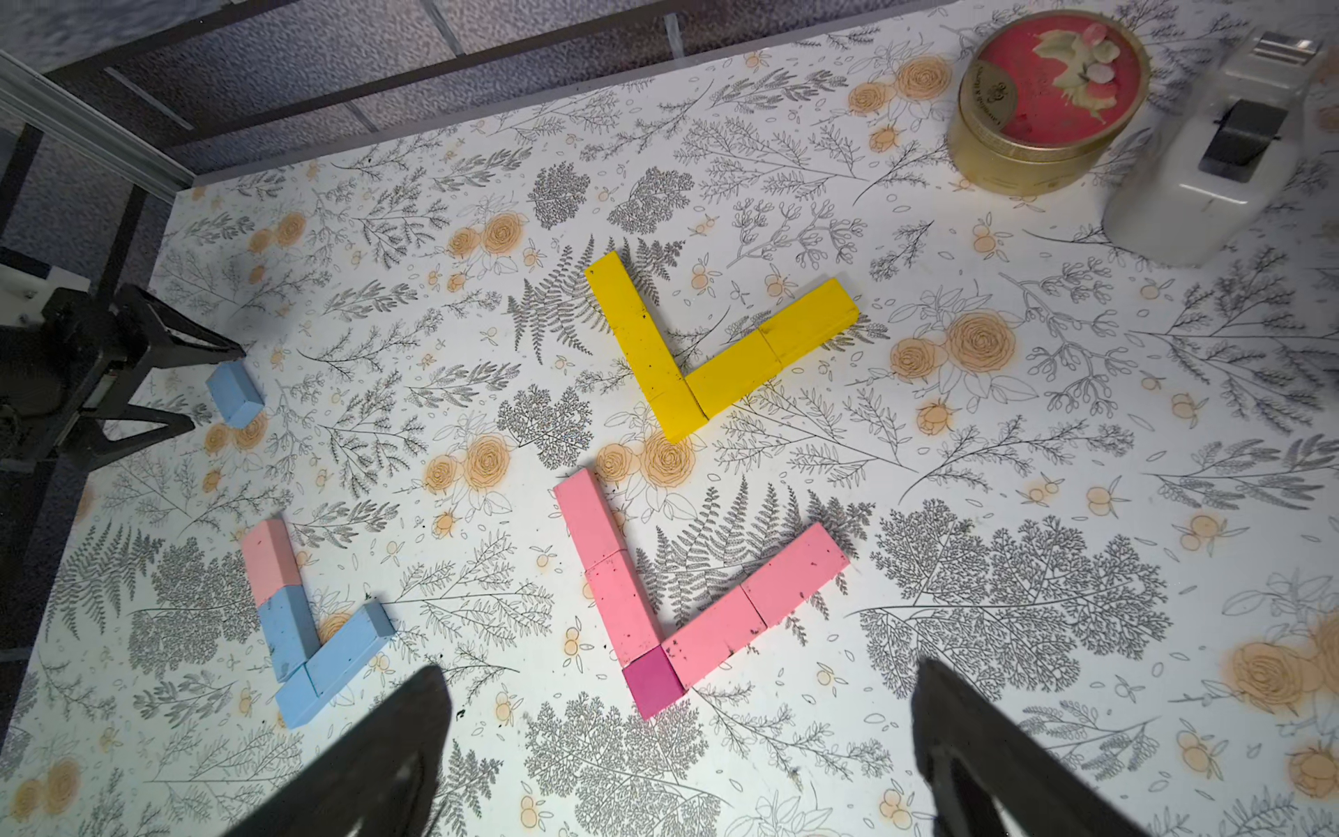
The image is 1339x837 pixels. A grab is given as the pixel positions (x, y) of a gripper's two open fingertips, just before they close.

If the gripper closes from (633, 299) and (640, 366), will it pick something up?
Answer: No

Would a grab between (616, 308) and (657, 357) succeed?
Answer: No

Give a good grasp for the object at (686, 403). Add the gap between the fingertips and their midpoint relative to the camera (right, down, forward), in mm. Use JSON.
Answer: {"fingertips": [[604, 345], [669, 318]], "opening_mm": 55, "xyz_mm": [-30, -65, 364]}

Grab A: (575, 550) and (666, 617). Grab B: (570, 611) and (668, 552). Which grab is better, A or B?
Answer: B

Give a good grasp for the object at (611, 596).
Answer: [[607, 661], [662, 575]]

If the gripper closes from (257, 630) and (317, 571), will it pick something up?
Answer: Yes

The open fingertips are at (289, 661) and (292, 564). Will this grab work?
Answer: No

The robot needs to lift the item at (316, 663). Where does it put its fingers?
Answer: [[259, 644], [321, 578]]

